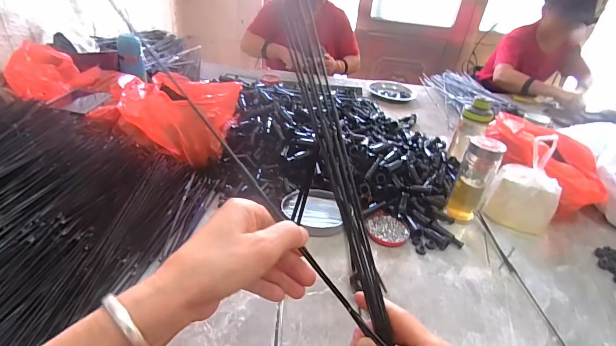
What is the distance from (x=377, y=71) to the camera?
2.105 metres

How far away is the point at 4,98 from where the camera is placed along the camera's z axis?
66.4cm

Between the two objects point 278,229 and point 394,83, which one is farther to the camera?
point 394,83

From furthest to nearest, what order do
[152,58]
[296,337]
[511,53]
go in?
[511,53] > [152,58] > [296,337]

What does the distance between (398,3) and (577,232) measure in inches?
64.62

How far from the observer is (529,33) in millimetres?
1432

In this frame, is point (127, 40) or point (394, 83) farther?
point (394, 83)

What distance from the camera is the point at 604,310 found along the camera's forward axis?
0.548 m

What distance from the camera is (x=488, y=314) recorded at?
1.704 feet

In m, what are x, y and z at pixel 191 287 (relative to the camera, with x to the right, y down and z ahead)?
(-0.073, 0.072, 0.212)

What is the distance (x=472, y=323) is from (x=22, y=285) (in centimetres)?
61.5

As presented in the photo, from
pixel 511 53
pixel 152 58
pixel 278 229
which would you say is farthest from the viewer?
pixel 511 53

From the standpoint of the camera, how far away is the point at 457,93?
1.295 m

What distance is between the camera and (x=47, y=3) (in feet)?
2.879

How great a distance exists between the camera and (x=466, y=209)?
2.309ft

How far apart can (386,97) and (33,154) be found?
3.531ft

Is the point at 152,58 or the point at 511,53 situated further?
the point at 511,53

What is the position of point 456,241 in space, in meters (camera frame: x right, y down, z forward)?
(0.282, 0.131, 0.642)

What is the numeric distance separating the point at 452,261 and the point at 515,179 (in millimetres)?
228

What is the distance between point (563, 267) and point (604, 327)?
0.396 feet

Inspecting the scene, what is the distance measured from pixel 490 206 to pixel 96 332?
727 millimetres

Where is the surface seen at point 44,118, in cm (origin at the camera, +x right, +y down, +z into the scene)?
(-46.7, -9.6, 59.8)

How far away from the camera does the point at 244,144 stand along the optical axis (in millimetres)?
750
